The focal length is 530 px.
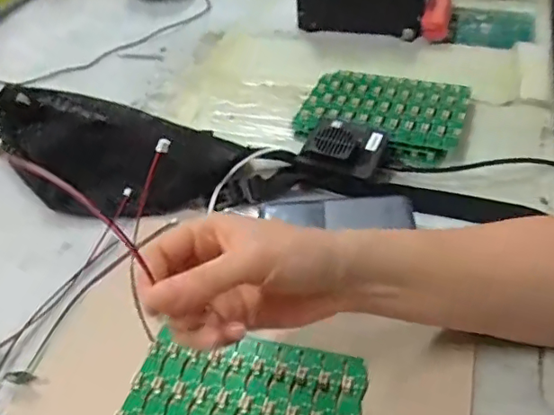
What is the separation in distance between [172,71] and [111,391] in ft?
1.520

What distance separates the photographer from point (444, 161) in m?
0.541

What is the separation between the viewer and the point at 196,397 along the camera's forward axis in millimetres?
388

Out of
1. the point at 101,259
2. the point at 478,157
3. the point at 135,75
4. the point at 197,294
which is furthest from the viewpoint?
the point at 135,75

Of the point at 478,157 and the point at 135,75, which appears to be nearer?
the point at 478,157

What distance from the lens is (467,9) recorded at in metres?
0.807

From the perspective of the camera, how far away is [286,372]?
1.298 ft

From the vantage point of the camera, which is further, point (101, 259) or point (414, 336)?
point (101, 259)

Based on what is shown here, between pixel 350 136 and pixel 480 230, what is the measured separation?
18.8 cm

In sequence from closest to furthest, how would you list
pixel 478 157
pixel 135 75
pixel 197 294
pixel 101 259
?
pixel 197 294, pixel 101 259, pixel 478 157, pixel 135 75

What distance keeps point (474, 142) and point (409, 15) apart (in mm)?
269

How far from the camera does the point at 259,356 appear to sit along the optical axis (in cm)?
40.6

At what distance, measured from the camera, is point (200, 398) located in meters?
0.388

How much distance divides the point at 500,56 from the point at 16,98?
615 mm

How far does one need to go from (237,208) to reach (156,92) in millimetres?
261

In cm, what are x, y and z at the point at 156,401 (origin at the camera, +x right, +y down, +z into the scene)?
(-8.7, 14.1, 38.9)

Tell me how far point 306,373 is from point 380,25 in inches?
21.57

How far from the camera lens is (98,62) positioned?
29.96 inches

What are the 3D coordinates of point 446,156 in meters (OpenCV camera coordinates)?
(0.176, -0.053, 0.545)

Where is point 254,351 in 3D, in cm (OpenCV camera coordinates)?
(-1.7, 11.1, 40.9)

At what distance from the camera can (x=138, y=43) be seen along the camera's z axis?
798 millimetres

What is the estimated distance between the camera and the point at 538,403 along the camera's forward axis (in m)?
0.371

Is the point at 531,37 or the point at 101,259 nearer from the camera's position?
the point at 101,259
